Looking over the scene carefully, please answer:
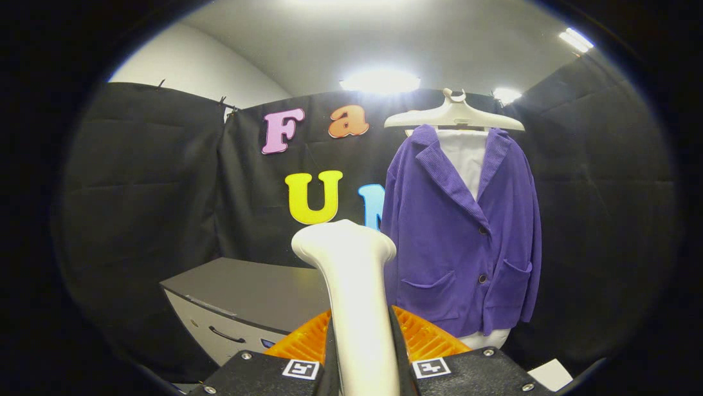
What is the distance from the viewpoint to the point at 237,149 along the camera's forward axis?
1.120 m

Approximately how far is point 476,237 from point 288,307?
423mm

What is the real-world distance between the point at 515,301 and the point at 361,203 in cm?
85.0

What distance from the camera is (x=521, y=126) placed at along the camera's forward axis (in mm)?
402

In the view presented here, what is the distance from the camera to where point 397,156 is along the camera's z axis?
0.471 metres

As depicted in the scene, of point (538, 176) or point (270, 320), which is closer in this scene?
point (270, 320)

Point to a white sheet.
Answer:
(552,373)

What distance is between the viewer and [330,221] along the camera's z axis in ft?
3.531

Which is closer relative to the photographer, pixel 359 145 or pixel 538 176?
pixel 538 176

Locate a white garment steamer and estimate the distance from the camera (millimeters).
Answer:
[353, 288], 121 millimeters

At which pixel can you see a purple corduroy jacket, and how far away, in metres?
(462, 236), 0.392 metres

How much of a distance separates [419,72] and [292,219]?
2576mm

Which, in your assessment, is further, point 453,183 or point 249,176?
point 249,176

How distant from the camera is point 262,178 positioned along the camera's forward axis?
3.617 ft

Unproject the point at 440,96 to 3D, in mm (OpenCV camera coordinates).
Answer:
(532, -747, 1091)

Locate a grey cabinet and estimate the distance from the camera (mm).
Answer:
(237, 301), 369 mm

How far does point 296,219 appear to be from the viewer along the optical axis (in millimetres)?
1084

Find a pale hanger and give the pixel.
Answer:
[455,116]

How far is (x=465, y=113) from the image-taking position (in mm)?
440

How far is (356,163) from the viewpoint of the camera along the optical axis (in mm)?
1098

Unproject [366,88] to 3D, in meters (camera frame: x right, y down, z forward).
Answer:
(0.079, -0.789, 1.153)

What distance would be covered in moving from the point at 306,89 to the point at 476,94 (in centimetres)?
240.4
